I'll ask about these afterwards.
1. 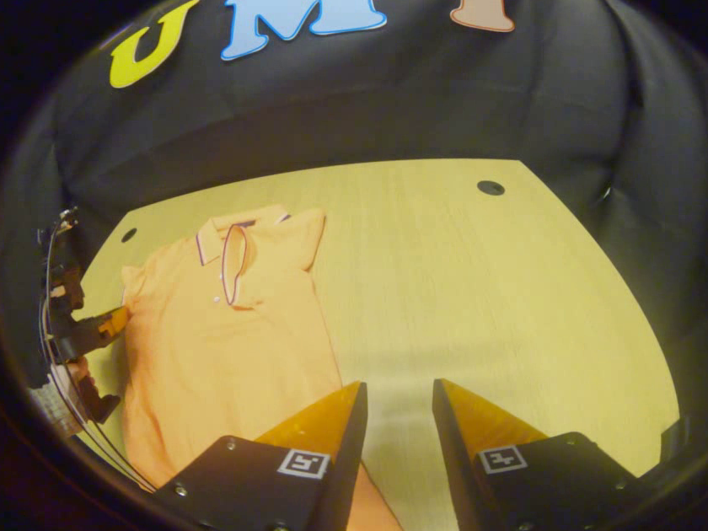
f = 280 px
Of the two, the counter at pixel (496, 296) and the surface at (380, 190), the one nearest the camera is the counter at pixel (496, 296).
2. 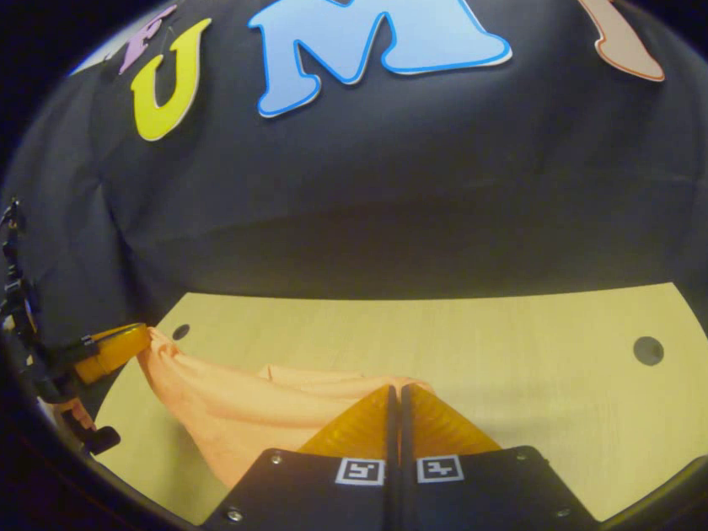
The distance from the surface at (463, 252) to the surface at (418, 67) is 29 cm.
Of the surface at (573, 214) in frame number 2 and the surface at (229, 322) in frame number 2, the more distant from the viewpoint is the surface at (229, 322) in frame number 2.
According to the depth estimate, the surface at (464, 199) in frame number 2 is 31 cm from the camera.
